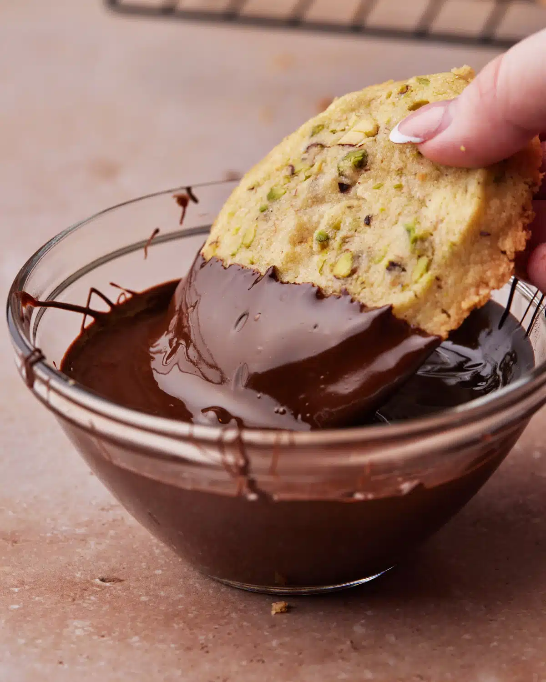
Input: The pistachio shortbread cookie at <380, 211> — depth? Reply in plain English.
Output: By my estimate, the pistachio shortbread cookie at <380, 211> is 27 cm from the camera.
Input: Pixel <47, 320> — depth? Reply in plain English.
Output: By my estimate, pixel <47, 320> is 31 cm from the camera.
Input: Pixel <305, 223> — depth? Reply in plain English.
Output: By my estimate, pixel <305, 223> is 28 cm from the camera.
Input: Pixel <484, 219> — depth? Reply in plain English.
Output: By my estimate, pixel <484, 219> is 26 cm from the camera.
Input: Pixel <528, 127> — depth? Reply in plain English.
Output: By my estimate, pixel <528, 127> is 26 cm from the camera.
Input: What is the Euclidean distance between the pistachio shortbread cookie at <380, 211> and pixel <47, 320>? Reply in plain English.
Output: Measured point to point, the pistachio shortbread cookie at <380, 211> and pixel <47, 320> are 8 cm apart.
